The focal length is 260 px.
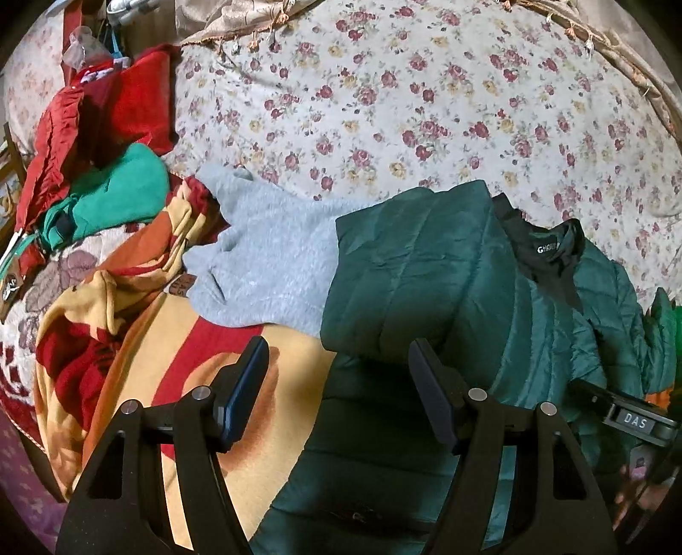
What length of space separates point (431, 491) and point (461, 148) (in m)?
0.401

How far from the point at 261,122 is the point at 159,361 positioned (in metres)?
0.399

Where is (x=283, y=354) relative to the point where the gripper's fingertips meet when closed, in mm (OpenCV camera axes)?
(-49, 33, 98)

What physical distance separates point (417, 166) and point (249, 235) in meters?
0.257

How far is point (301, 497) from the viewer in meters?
0.128

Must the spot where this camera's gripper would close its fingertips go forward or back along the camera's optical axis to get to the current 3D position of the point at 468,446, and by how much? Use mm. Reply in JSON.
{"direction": "back", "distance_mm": 77}

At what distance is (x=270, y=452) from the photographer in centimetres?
15.9

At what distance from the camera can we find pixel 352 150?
361 millimetres

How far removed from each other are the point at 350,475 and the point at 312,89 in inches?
20.11

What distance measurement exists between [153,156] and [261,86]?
0.783ft

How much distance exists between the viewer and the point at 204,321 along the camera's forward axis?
0.267 metres

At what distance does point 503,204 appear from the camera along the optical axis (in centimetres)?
28.3

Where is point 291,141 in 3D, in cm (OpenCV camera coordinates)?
(-7.4, -22.3, 38.0)

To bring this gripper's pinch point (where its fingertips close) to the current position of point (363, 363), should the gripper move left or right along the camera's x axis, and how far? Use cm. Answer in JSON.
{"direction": "right", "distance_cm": 2.1}

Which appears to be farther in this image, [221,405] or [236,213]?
[236,213]

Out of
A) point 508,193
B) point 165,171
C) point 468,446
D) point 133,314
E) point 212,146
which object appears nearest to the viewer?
point 468,446

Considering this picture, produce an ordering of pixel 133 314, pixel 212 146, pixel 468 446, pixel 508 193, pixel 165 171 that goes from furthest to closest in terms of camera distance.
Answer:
pixel 212 146 → pixel 165 171 → pixel 508 193 → pixel 133 314 → pixel 468 446

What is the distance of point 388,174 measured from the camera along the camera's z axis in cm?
35.3

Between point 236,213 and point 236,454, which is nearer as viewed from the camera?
point 236,454

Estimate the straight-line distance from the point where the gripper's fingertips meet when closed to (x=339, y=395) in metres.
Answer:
0.077

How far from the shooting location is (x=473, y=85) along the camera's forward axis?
0.274 m

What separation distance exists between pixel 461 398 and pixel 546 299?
0.201 m

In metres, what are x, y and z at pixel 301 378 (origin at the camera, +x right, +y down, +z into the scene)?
(-0.030, 0.082, 0.209)

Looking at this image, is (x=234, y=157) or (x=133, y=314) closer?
(x=133, y=314)

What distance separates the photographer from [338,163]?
0.368m

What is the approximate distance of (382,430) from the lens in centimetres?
16.5

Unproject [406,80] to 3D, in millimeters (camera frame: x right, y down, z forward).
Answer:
(105, -305, 309)
